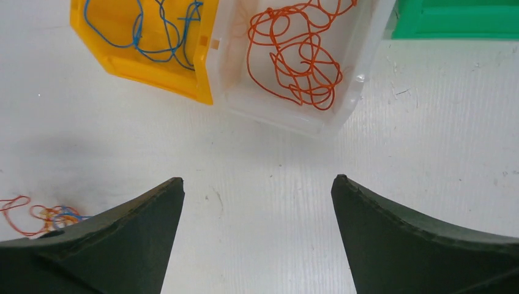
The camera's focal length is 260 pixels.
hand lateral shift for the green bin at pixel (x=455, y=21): right: 15 cm
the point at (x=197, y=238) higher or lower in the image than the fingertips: lower
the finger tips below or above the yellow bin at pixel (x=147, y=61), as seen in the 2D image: below
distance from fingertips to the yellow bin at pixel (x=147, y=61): 18 cm
